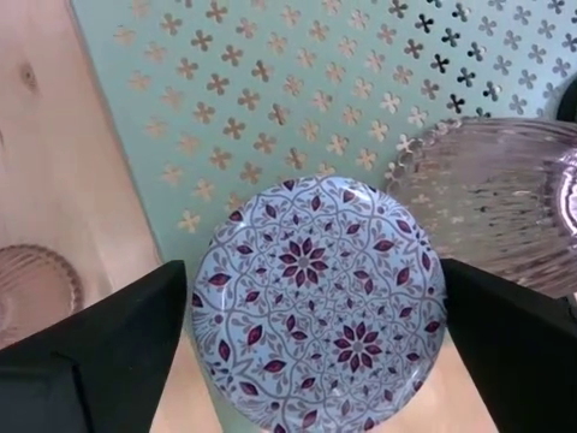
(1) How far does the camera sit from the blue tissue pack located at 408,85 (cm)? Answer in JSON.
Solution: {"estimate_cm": null}
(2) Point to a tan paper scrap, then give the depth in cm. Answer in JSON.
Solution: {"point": null, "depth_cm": null}
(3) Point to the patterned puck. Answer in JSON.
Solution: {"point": [315, 304]}
